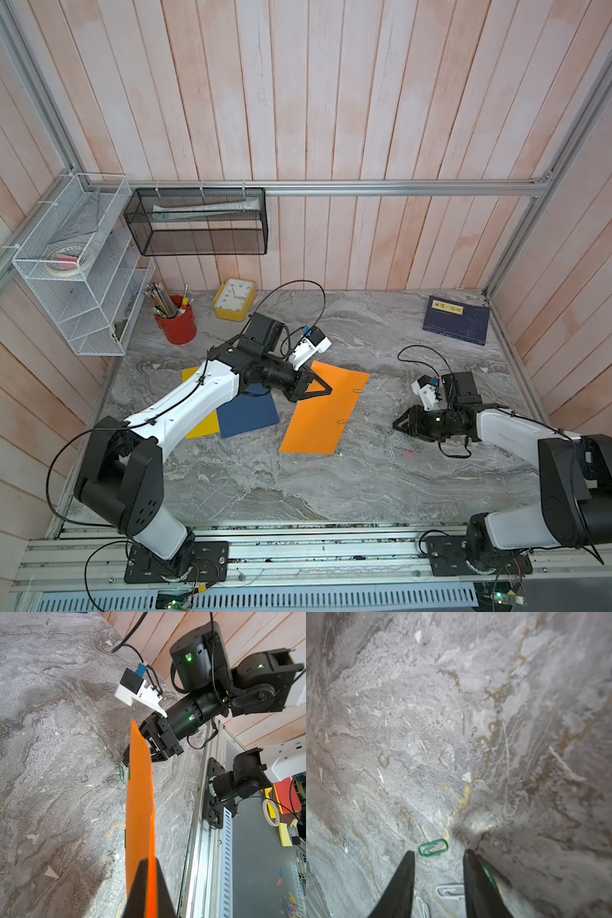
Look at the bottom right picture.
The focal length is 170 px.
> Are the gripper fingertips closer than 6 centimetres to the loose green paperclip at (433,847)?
Yes
